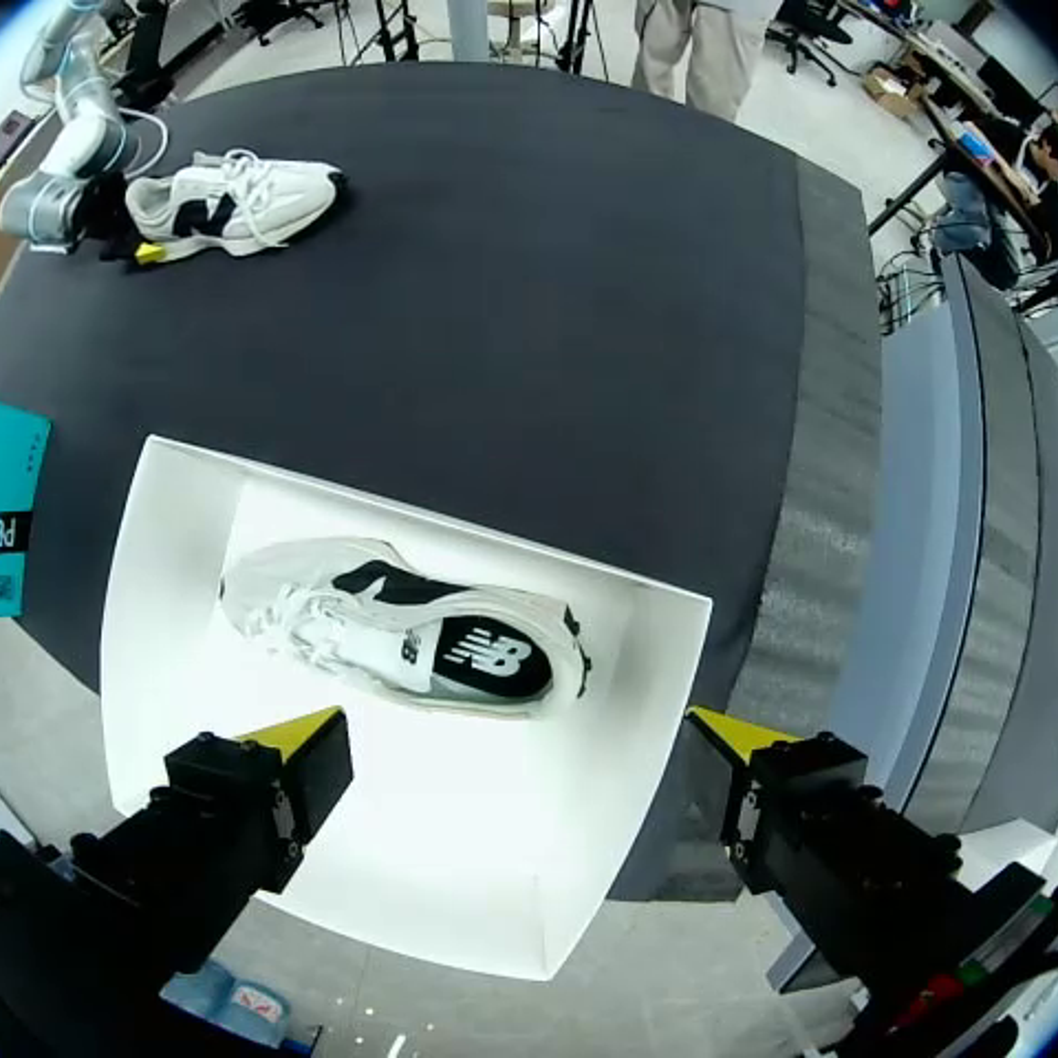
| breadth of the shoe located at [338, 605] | 82 mm. |
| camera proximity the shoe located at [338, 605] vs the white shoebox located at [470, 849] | The shoe. |
